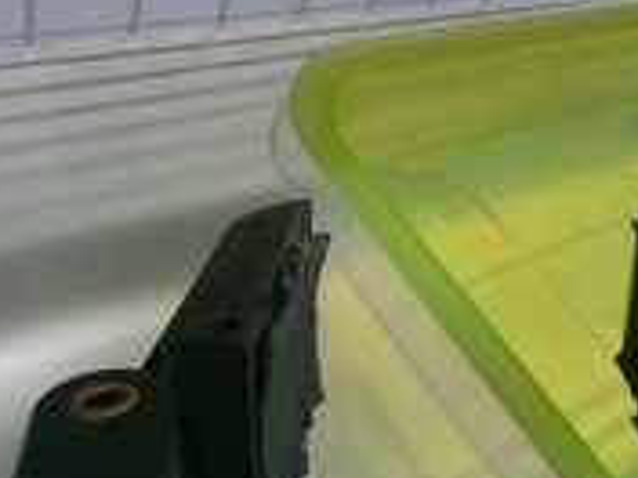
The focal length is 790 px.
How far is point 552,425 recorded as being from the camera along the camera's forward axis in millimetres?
91

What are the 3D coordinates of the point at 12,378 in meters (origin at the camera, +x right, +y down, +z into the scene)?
(-0.052, 0.024, 0.141)

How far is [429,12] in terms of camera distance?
0.255m

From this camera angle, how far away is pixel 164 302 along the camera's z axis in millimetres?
158

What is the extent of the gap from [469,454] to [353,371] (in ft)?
0.092

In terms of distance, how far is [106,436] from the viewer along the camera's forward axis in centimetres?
6.5

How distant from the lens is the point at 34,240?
0.527 feet

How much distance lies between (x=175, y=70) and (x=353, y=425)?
4.14 inches

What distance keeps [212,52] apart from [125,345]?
9.5cm

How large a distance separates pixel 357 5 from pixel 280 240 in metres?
0.170

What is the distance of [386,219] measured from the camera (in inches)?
4.42

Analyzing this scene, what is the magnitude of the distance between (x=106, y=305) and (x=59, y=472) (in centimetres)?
9.5

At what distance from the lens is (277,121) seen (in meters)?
0.202

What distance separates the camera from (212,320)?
7.7 cm

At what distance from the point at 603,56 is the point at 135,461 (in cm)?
16.7

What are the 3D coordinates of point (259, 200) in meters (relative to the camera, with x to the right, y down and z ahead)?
(-0.013, -0.009, 0.183)

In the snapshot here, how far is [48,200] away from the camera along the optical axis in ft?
0.552

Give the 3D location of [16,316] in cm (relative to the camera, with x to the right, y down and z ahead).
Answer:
(-5.4, 1.4, 14.9)
